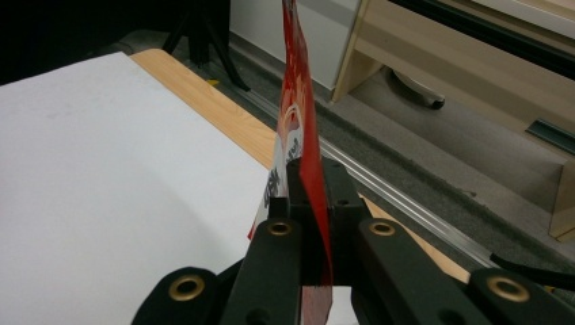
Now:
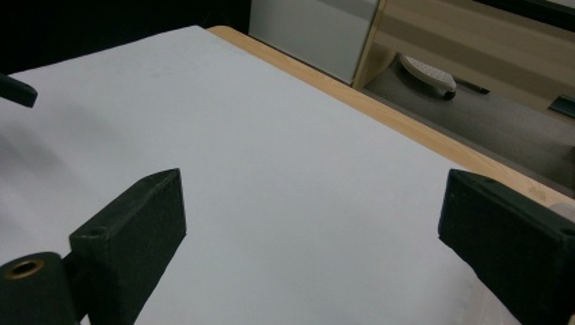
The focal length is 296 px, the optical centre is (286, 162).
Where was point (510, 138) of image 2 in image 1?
[495, 154]
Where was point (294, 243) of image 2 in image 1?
out of view
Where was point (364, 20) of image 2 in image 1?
[344, 27]
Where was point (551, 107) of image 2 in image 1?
[528, 130]
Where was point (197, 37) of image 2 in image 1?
[116, 66]
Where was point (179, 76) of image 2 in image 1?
[77, 117]
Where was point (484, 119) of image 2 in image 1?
[471, 132]
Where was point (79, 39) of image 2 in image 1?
[53, 39]
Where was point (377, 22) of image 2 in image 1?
[357, 29]
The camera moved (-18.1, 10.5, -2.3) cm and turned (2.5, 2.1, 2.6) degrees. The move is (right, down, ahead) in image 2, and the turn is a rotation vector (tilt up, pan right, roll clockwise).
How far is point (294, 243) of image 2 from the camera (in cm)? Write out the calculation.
Match in image 1: out of view, so can't triangulate
Depth by eye ≈ 30.1 cm
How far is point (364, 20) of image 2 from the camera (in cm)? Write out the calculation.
Match in image 1: (344, 27)
Lens distortion: small
Without the rotation = (344, 27) rotated by (-2.5, -2.1, -2.6) degrees = (326, 41)
Parallax in x = 326 − 364 = -38 px
Pixels from centre = 326 − 286 = 40 px
Depth = (focal length × move right − pixels from centre × move ahead) ÷ parallax = (296 × (-18.1) − 40 × (-2.3)) ÷ (-38) = (-5357.6 − (-92)) ÷ (-38) = -5265.6 ÷ (-38) = 138.6 cm
